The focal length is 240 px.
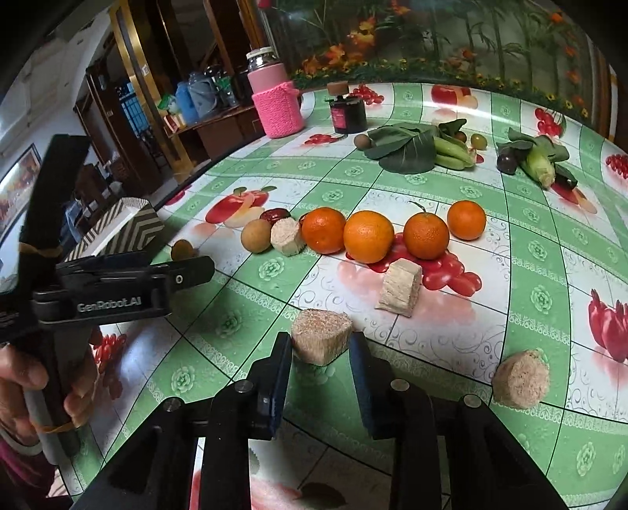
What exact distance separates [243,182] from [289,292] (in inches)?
8.24

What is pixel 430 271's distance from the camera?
0.148 m

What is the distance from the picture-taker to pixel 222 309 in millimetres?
167

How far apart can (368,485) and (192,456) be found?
3.09 inches

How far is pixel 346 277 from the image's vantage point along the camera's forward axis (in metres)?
0.161

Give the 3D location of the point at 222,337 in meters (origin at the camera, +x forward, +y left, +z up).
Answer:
(0.151, 0.063, -0.039)

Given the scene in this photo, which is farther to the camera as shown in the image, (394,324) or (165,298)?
(394,324)

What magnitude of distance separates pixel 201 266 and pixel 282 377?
100 mm

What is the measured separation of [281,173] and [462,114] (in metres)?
0.352

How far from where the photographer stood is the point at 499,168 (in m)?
0.208

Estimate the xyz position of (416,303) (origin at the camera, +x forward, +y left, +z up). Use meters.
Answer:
(0.136, -0.060, -0.015)

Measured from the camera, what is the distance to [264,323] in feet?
0.499

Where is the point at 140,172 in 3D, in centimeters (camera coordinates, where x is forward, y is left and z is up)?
(259.6, 255.8, 156.5)

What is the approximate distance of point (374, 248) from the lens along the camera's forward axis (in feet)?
0.477

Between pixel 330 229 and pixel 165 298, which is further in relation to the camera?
pixel 330 229

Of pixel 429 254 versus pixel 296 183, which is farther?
pixel 296 183

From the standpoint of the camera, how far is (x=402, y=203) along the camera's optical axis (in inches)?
7.79

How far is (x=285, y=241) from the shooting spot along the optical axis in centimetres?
17.3

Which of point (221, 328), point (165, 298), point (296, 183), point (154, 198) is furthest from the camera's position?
point (154, 198)

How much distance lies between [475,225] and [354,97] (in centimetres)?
31.8

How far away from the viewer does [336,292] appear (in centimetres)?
15.5

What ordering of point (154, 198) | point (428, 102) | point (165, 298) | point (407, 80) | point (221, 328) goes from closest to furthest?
point (165, 298) < point (221, 328) < point (428, 102) < point (407, 80) < point (154, 198)

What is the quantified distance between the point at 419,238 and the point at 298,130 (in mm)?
379
